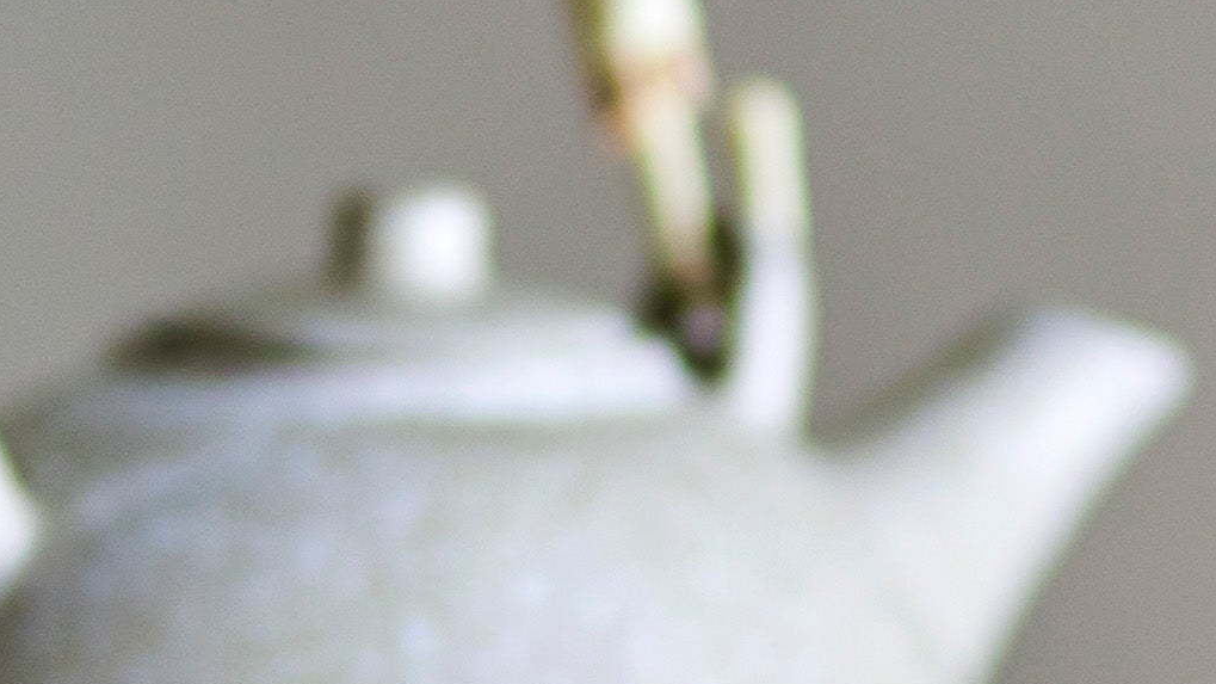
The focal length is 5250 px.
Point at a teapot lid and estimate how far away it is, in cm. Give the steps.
Position in the image: (420, 327)
Opposite edges: (140, 327), (680, 353)
Span in the image = sqrt((680 - 140)^2 + (353 - 327)^2) = 541 px
Real span: about 7.2 cm
Distance = focal length * real span / span in the image = 5250 * 7.2 / 541 = 69.9 cm
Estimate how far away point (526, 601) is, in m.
0.665
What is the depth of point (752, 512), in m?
0.693
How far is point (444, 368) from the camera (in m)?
0.689
